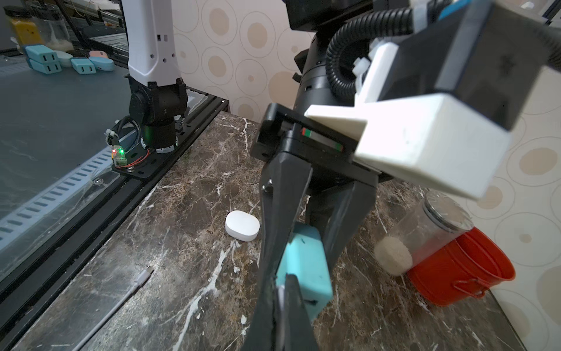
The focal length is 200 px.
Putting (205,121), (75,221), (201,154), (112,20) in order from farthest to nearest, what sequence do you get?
(112,20), (205,121), (201,154), (75,221)

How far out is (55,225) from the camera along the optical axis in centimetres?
27.6

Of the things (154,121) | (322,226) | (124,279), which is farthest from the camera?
(154,121)

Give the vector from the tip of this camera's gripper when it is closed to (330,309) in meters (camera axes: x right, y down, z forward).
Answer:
(0.077, 0.141, 0.205)

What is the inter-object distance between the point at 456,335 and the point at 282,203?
0.43 metres

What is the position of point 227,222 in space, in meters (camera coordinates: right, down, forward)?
(-0.088, 0.075, 0.328)

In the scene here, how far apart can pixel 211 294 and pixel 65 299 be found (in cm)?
16.4

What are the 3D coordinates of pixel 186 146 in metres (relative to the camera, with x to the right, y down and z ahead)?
(-0.221, -0.062, 0.465)

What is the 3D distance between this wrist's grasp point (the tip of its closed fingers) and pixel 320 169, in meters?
0.07

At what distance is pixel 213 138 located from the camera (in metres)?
0.52

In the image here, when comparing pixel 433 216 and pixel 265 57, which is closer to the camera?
pixel 433 216

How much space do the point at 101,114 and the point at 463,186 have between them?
25.19 inches

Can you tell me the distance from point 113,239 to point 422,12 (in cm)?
39.6

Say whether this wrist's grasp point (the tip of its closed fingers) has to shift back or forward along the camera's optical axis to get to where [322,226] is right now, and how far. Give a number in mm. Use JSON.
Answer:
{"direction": "forward", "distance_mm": 47}

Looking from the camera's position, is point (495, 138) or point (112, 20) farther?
point (112, 20)

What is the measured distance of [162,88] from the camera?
33.6 centimetres

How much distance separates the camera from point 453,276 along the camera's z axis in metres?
0.31

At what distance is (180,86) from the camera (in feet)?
1.17

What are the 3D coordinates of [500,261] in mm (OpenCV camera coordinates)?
(359, 132, 319)

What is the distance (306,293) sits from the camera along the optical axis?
3.91 inches

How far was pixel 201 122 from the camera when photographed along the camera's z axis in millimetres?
546

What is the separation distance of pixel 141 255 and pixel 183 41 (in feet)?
1.94

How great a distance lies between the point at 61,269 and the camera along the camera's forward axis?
0.25 m

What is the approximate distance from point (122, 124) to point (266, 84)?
404 millimetres

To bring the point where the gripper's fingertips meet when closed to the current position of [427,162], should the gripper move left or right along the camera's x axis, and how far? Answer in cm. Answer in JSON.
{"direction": "right", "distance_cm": 4.0}

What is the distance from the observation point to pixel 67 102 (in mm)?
459

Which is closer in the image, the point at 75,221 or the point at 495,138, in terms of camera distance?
the point at 495,138
